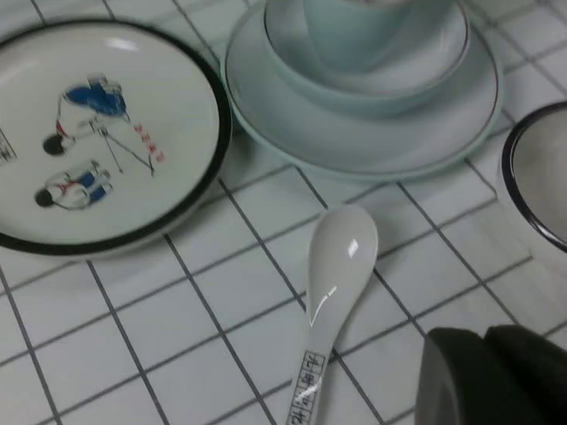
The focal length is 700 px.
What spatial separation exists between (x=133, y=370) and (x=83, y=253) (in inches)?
2.70

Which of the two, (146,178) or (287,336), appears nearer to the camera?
(287,336)

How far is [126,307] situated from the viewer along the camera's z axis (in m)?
0.380

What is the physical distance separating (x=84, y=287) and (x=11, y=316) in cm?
4.2

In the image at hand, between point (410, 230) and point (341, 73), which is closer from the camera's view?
point (410, 230)

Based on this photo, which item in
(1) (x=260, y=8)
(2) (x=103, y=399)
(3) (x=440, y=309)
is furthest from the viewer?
(1) (x=260, y=8)

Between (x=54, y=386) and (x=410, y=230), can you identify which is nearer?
(x=54, y=386)

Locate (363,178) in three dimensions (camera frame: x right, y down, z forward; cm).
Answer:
(4.7, -2.0, 42.1)

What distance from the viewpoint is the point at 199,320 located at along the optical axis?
379mm

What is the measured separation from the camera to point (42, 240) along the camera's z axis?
1.287 ft

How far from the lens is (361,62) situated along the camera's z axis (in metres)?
0.455

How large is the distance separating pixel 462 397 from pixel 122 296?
31.0cm

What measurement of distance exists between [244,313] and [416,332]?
92 mm

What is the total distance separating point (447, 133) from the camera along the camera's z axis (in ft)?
1.492

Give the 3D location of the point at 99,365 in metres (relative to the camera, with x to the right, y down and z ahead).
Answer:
(-0.096, 0.081, 0.360)

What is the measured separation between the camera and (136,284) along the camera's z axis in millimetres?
389

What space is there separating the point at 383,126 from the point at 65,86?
21.3 cm

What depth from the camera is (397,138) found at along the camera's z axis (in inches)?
17.91

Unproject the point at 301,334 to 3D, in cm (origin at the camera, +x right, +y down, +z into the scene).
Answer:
(0.9, 6.6, 37.9)

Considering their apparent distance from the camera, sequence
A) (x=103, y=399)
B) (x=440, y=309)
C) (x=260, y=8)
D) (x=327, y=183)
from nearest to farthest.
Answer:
(x=103, y=399) < (x=440, y=309) < (x=327, y=183) < (x=260, y=8)

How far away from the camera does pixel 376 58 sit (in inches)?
17.89

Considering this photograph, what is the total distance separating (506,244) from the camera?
16.63 inches

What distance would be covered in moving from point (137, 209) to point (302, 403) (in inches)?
5.83
